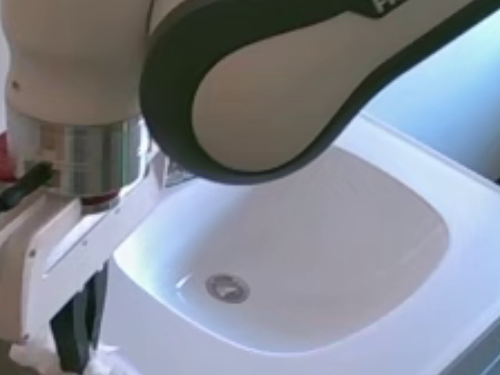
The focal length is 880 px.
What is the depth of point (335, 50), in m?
0.40
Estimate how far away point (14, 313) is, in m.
0.52
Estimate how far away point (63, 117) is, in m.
0.50
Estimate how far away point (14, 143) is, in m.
0.53
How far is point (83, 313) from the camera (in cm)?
62.1
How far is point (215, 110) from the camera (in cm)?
40.4
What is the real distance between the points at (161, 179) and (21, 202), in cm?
17.2
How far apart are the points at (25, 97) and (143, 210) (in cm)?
16.3
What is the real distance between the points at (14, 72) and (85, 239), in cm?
11.7
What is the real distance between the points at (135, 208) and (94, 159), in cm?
11.5
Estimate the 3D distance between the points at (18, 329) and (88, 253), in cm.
8.1
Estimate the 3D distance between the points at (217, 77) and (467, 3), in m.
0.12
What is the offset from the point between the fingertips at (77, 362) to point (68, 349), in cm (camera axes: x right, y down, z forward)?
-0.5, -1.1, -1.9
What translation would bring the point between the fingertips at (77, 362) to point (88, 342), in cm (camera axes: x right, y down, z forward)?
1.0, -1.6, -2.2
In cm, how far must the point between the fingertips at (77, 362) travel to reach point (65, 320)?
5.6
